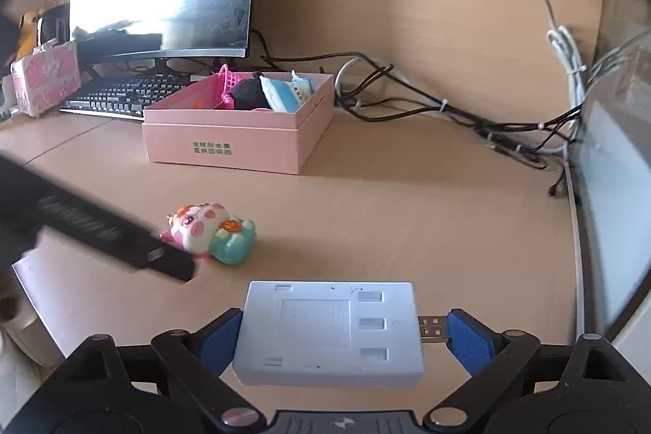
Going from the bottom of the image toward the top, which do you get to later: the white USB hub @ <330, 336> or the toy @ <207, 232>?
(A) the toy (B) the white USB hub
A
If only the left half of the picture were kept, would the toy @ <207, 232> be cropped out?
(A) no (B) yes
A
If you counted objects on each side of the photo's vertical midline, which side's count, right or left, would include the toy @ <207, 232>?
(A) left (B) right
A
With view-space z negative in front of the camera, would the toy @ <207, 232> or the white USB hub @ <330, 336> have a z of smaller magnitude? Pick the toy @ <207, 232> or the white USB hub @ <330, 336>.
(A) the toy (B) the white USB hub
B
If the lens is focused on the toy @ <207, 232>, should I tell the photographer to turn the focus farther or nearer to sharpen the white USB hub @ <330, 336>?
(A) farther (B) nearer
B
